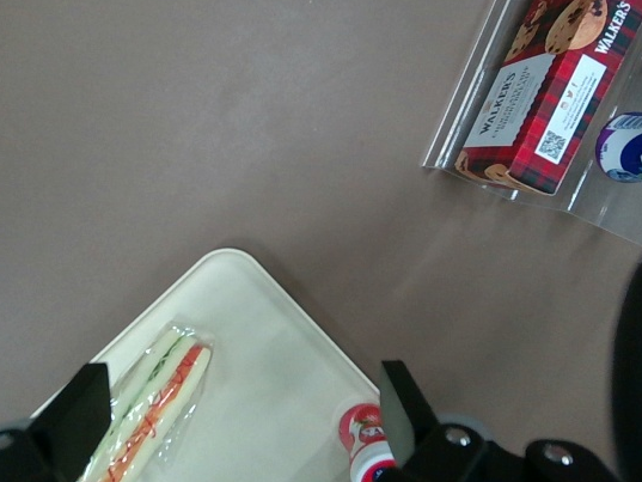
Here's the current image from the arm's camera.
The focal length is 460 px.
How far is the red tartan cookie box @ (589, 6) in front of your fingers, counting only the direction they point? Report lengths in cm. Format: JSON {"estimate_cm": 16.8}
Relative to the gripper, is the red tartan cookie box on the left? Format: JSON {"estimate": false}
